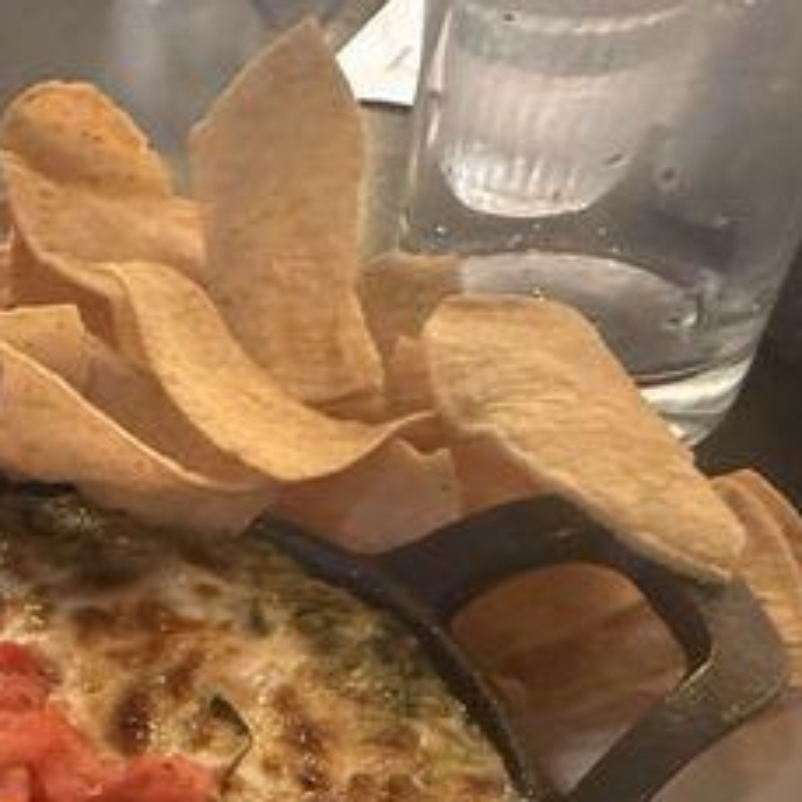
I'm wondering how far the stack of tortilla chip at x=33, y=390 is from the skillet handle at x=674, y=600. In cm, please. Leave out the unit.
10.6

